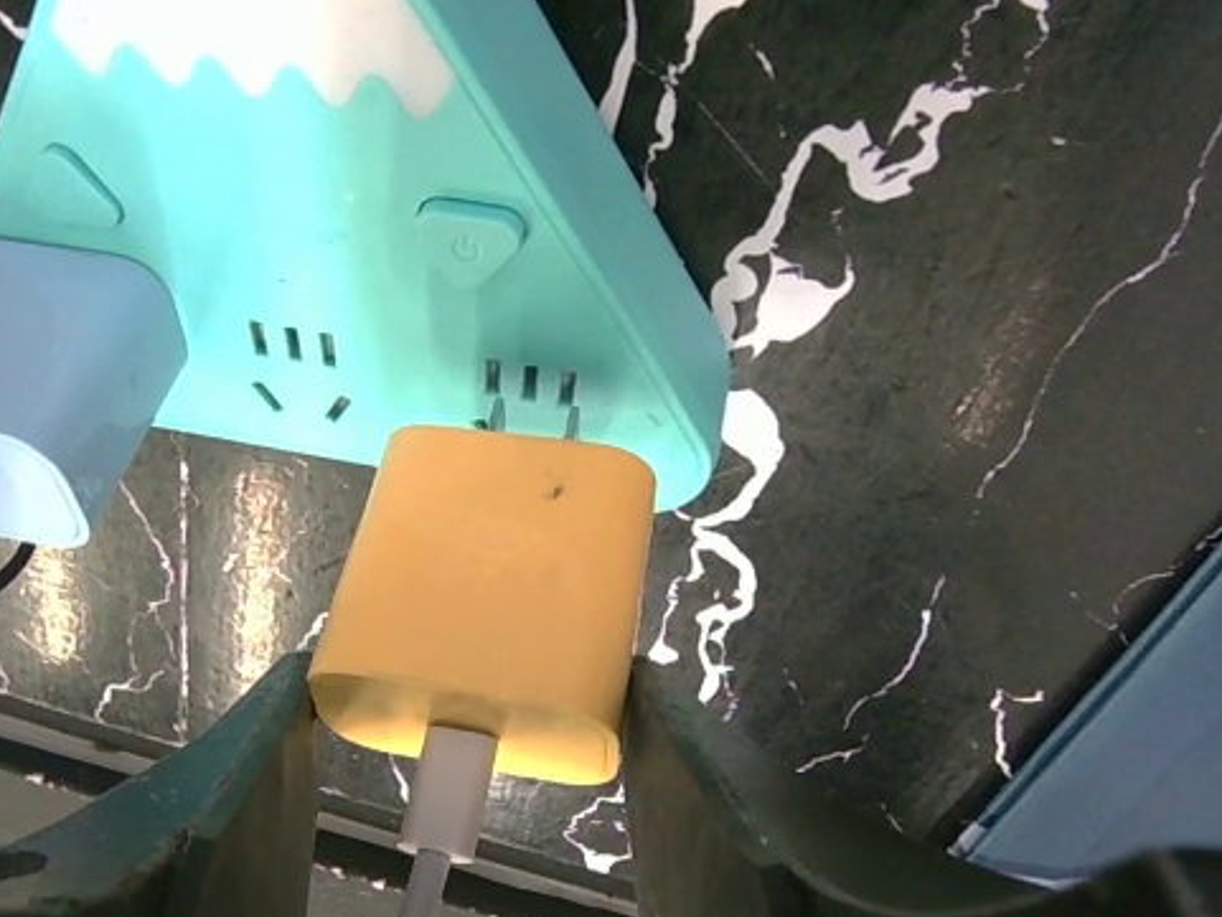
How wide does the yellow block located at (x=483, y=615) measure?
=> 4.0 cm, roughly.
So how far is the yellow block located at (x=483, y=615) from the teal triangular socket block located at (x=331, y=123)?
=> About 7.2 cm, straight-line.
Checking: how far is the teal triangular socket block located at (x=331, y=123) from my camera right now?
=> Roughly 13.8 cm from the viewpoint.
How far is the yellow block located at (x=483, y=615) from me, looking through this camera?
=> That's 13.0 cm.
